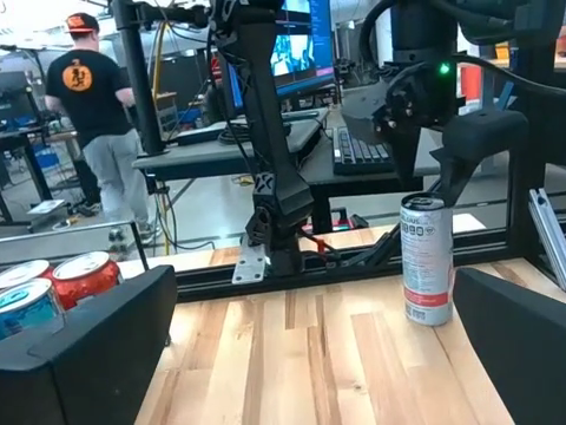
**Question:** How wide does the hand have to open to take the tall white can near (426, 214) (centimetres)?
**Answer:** 5.5 centimetres

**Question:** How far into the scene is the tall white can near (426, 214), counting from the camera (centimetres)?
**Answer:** 41.2 centimetres

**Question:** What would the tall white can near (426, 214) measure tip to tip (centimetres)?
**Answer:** 16.1 centimetres

